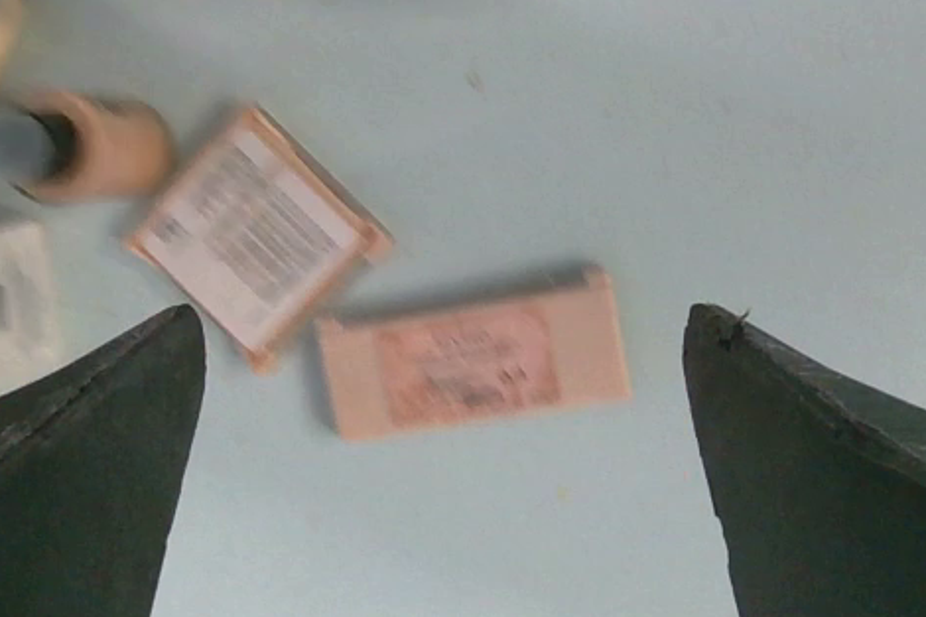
Could you check if the beige black-capped bottle is to the left or right of the beige rectangular palette at (473, 353) in this image? Format: JSON -> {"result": "left"}
can you tell me if the beige rectangular palette at (473, 353) is down or up from the square labelled palette at (253, 233) in the picture? Format: JSON -> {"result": "down"}
Which way must the square labelled palette at (253, 233) move to reach the beige black-capped bottle, left or right? Format: JSON -> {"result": "left"}
